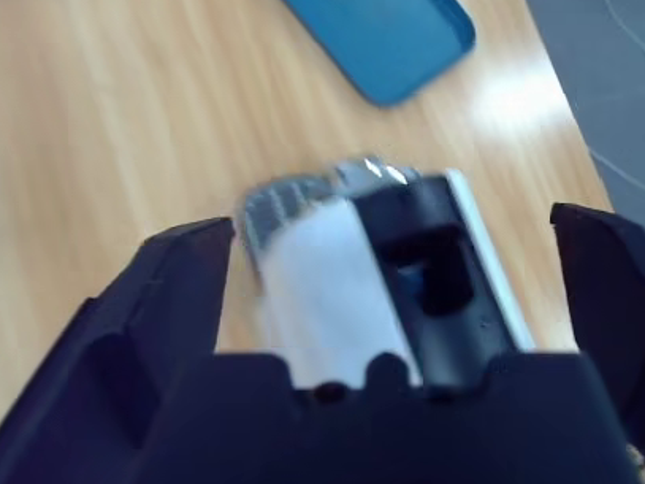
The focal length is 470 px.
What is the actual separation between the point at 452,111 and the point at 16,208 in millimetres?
386

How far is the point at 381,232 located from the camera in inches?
7.41

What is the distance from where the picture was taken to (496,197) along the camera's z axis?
0.469m

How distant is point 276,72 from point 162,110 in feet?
0.347

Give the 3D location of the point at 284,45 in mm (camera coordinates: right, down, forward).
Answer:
(-35, -184, 448)

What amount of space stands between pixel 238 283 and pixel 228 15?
24.5 cm

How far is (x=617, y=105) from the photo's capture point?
5.296 ft

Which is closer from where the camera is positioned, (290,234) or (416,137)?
(290,234)

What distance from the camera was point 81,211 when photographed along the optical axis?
375 millimetres

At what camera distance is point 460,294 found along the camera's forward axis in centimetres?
19.0

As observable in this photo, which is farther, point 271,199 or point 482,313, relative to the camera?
point 271,199

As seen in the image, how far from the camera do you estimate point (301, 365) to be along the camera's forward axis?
242mm

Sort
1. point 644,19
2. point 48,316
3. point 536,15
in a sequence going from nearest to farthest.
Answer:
1. point 48,316
2. point 536,15
3. point 644,19

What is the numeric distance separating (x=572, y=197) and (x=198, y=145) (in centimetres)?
39.1

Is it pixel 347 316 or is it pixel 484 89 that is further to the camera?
pixel 484 89

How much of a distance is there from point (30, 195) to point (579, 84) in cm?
174.0

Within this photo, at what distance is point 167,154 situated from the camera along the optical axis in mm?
399

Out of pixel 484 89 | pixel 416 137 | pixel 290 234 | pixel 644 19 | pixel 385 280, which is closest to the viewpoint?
pixel 385 280

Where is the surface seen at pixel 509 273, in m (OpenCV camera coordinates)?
(0.187, 0.032, 0.452)

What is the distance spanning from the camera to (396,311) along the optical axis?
18.3 centimetres

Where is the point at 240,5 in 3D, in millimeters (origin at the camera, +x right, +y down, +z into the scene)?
(-75, -217, 446)

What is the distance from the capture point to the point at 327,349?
20.4 cm

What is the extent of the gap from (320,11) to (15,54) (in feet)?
0.842
